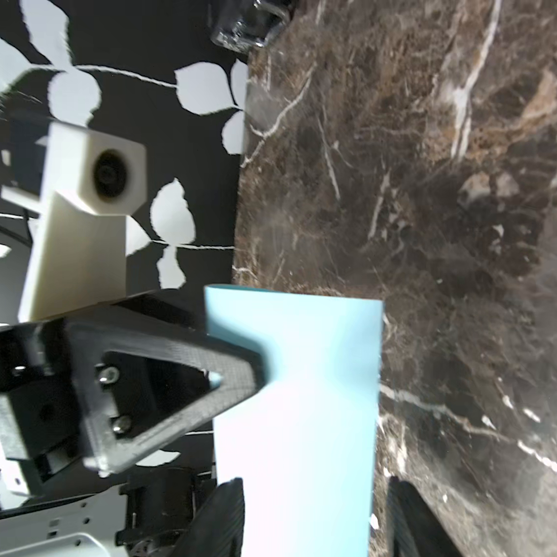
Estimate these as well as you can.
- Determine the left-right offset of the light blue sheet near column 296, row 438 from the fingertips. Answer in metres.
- 0.006 metres left
